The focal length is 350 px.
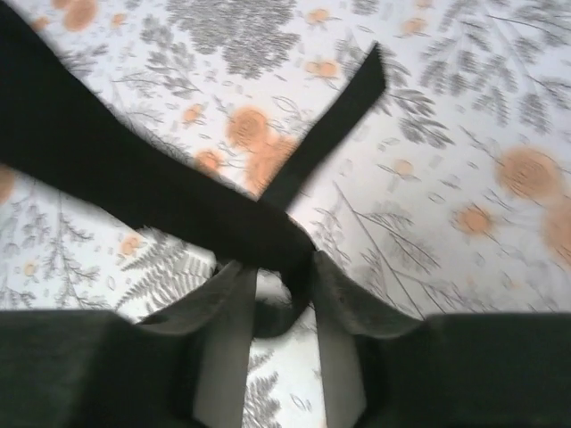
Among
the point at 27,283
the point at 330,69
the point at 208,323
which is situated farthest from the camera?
the point at 27,283

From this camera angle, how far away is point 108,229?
26.3cm

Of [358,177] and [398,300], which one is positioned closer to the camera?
[398,300]

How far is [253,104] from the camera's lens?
0.253 metres

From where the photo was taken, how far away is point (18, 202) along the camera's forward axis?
0.301 m

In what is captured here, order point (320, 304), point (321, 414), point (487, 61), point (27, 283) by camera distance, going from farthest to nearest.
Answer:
1. point (27, 283)
2. point (487, 61)
3. point (321, 414)
4. point (320, 304)

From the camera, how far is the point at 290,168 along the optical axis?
0.230 m

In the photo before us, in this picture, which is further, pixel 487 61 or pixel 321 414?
pixel 487 61

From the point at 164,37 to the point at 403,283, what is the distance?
27.6 centimetres

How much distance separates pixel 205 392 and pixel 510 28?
0.255m

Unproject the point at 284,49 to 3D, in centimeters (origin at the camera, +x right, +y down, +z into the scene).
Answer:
(-0.2, -12.0, 25.7)

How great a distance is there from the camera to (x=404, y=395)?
0.041m

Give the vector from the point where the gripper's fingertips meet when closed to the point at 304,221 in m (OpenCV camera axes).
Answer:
(0.013, -0.014, 0.069)

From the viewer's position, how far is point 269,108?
0.812 ft

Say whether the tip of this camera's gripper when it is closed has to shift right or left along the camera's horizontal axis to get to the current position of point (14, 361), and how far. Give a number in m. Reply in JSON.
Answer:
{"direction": "left", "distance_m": 0.023}

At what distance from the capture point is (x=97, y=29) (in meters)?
0.330

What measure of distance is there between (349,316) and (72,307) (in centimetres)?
25.1

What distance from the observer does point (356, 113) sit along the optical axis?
22.6 centimetres

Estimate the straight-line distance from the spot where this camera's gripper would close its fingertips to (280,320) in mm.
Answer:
72

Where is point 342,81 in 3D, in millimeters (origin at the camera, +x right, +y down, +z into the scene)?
(37, -88, 236)

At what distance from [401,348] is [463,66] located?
0.223m

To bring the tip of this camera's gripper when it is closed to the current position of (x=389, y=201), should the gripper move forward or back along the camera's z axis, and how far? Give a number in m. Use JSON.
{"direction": "forward", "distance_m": 0.056}

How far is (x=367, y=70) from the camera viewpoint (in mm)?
232

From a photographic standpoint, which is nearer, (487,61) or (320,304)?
(320,304)

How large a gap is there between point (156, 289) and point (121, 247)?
0.046 meters

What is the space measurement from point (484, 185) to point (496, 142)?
27 mm

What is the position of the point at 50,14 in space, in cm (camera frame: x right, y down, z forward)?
(-24.5, -20.5, 36.0)
